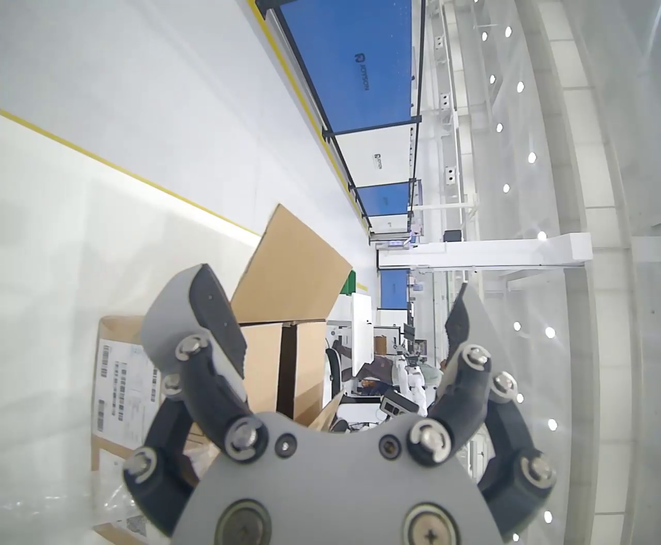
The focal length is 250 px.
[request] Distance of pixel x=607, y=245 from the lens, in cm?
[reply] 385.3 centimetres.
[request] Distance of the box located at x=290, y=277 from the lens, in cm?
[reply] 30.0 centimetres.
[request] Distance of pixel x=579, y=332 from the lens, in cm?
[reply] 436.3 centimetres.
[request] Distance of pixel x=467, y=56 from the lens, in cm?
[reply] 596.5 centimetres.
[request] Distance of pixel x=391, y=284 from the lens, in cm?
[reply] 683.7 centimetres.
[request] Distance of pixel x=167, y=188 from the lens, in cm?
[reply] 101.9 centimetres.
